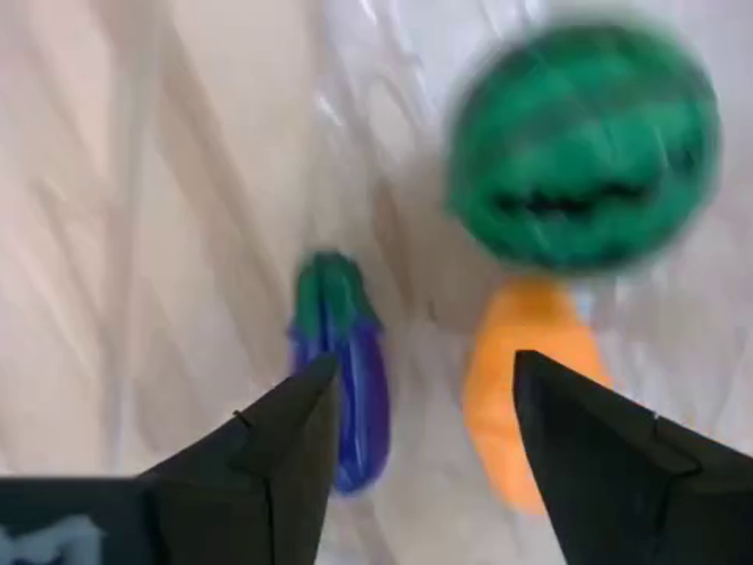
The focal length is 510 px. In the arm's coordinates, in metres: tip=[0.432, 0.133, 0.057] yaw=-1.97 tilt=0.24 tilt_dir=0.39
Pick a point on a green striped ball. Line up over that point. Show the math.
Green striped ball: pixel (582, 145)
Where the gripper would land: (440, 307)
Offset right in the image ≈ 0.029 m
Offset up in the image ≈ 0.047 m
Image right, in the arm's axes = (cos(yaw), sin(yaw)) = (cos(-1.97), sin(-1.97)) = (-0.389, -0.921)
Image up, in the arm's axes = (-sin(yaw), cos(yaw)) = (0.921, -0.389)
Move = offset right · image right + offset up · image up = 0.029 · (-0.389, -0.921) + 0.047 · (0.921, -0.389) = (0.032, -0.045) m
Goal = tip + move = (0.432, 0.133) + (0.032, -0.045) = (0.464, 0.088) m
Distance to move = √(0.032² + (-0.045)²) = 0.055 m
Lined up already (within 0.02 m)? 0.055 ≥ 0.02, so no
